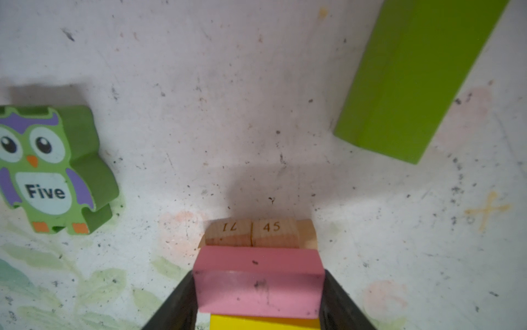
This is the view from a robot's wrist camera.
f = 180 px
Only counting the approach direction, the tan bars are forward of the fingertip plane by 14 millimetres.
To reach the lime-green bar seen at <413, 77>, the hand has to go right.
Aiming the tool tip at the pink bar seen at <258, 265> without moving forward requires 1 millimetre right and 15 millimetres up.
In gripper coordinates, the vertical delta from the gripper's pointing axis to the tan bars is 17 millimetres up.
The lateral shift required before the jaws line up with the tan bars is 2 millimetres left.
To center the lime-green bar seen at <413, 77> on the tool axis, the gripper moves 58 millimetres right and 87 millimetres up.
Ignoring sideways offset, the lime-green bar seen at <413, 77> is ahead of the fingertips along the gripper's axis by 14 millimetres.
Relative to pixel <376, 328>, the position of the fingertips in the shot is higher.
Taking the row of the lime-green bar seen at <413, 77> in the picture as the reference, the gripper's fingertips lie below it.
